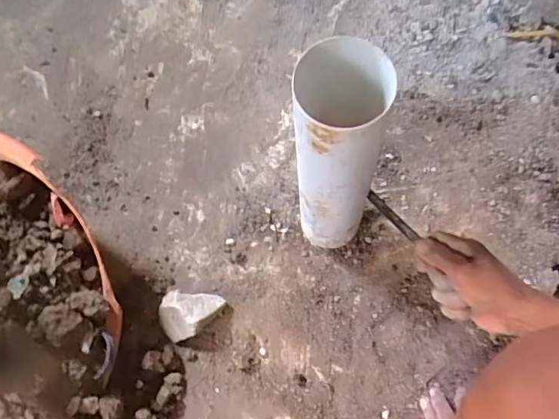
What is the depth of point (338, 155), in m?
0.482
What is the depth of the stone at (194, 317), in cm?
64.9
